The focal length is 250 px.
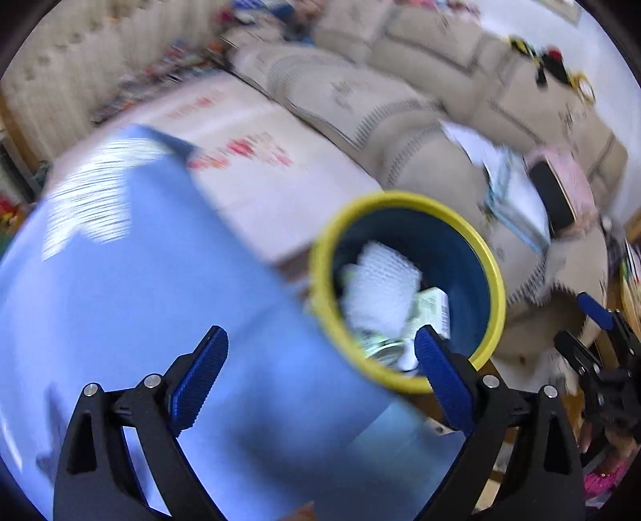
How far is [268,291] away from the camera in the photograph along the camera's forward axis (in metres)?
0.172

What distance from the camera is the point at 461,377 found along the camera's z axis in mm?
66

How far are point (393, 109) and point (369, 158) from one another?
0.747 ft

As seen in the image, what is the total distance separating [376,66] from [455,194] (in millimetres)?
1078

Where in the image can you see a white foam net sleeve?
(381,284)

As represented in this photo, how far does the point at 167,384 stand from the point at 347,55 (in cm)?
185.0

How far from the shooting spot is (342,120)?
87.9 cm

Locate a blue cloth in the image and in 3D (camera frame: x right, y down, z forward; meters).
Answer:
(119, 304), at (-0.162, 0.033, 0.152)

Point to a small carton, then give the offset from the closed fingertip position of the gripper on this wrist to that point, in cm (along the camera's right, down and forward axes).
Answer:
(433, 308), offset (16.6, 3.0, 19.3)

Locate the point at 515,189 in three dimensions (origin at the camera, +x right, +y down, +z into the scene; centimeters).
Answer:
(60.2, -22.7, 54.8)

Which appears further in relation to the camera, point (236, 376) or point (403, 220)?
point (403, 220)

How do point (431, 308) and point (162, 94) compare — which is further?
point (162, 94)

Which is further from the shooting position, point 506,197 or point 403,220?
point 506,197

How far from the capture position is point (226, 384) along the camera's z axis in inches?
5.45

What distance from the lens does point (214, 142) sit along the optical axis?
1.038 metres

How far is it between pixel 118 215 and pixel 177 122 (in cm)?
142.3

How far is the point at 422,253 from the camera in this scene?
0.349m

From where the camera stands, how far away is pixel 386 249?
1.112ft

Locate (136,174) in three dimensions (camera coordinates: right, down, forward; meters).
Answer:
(-0.201, -0.099, 0.206)

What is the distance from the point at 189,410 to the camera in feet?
0.211
